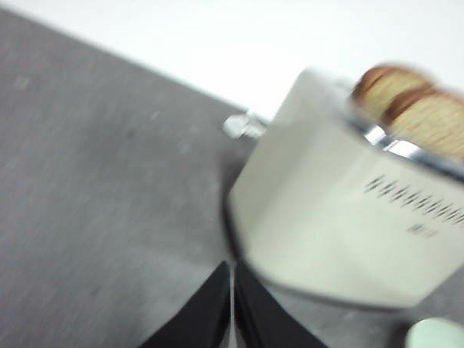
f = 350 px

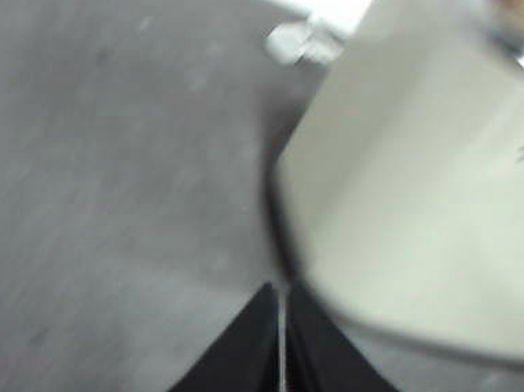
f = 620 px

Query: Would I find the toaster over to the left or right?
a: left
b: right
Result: b
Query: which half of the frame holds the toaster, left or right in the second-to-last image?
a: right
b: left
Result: a
